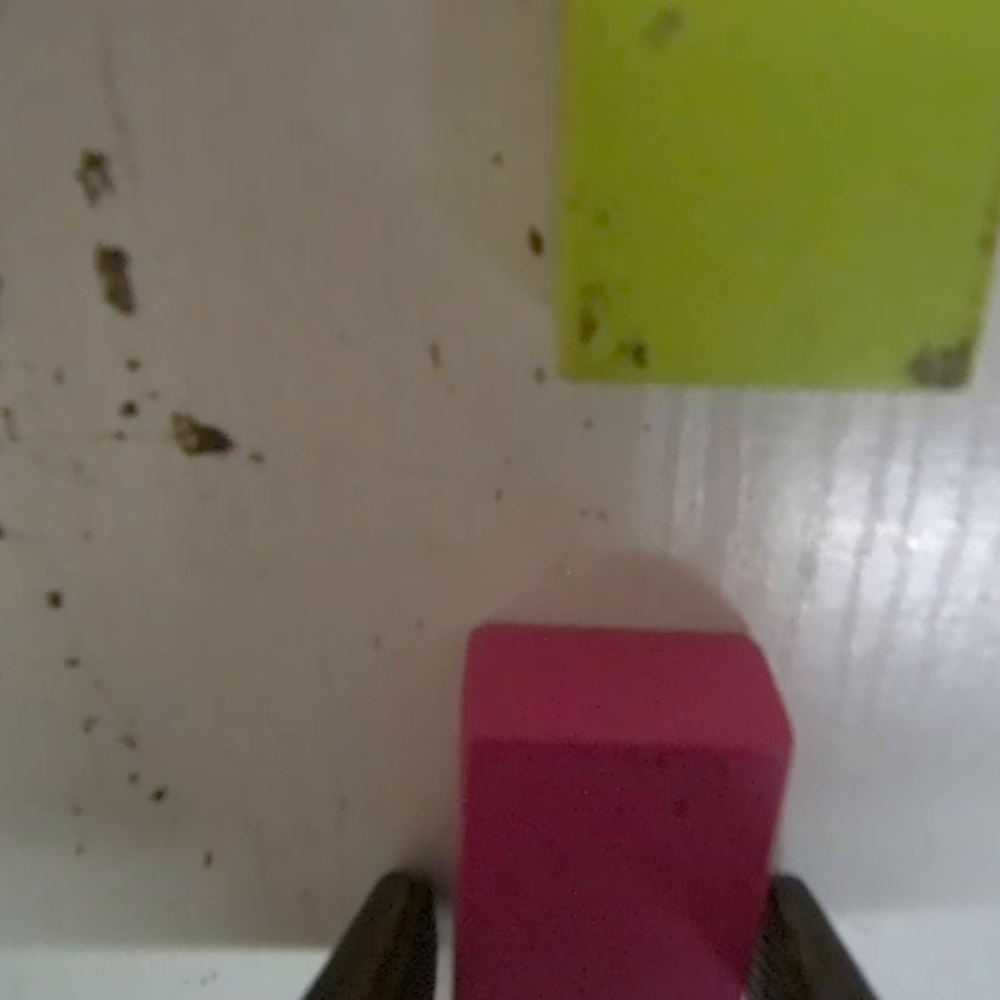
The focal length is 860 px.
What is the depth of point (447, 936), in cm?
9.7
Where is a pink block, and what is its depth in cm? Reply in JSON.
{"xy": [621, 732], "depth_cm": 7.2}
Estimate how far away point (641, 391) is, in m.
0.074
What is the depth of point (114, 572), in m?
0.078
